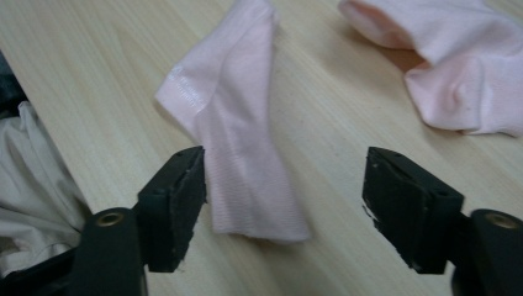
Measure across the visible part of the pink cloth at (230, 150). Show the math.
Real size ≈ 12.0 cm
Edge pixels: (212, 32), (243, 233)
Size in pixels = √((243 − 212)² + (233 − 32)²) = 203 px
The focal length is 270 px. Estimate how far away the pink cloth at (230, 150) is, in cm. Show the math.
Depth = focal length × real size / size in pixels = 270 × 12.0 / 203 = 16.0 cm
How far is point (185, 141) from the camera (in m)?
0.154
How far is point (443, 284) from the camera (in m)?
0.121
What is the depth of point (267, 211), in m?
0.131
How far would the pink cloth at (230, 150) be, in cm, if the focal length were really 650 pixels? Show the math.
Depth = focal length × real size / size in pixels = 650 × 12.0 / 203 = 38.4 cm
